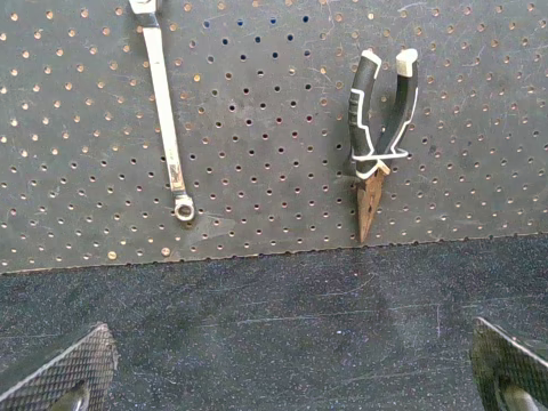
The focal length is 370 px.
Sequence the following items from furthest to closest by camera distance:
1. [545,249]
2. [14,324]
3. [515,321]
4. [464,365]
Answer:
[545,249] > [14,324] > [515,321] > [464,365]

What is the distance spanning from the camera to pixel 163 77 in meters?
0.300

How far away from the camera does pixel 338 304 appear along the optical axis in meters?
0.312

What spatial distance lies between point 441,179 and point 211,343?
25.2 centimetres

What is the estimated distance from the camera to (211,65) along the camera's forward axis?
0.994ft

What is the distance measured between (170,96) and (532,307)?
13.48 inches

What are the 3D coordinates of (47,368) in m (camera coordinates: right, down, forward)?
(-0.047, 0.034, 0.077)

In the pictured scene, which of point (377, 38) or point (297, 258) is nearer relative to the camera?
point (377, 38)

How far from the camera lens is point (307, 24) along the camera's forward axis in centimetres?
29.1

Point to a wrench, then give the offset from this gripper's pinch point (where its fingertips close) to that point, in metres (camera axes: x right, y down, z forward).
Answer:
(163, 103), offset (-0.094, -0.121, 0.212)

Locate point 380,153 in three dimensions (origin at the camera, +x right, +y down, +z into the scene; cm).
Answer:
(9.1, -4.4, 31.3)

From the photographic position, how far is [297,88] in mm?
311

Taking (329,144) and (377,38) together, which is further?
(329,144)

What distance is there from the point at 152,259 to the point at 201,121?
0.489ft

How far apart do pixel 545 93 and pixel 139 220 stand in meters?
0.384

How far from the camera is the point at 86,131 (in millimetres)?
321

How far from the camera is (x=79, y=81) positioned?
0.306 metres

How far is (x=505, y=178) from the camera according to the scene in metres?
0.346
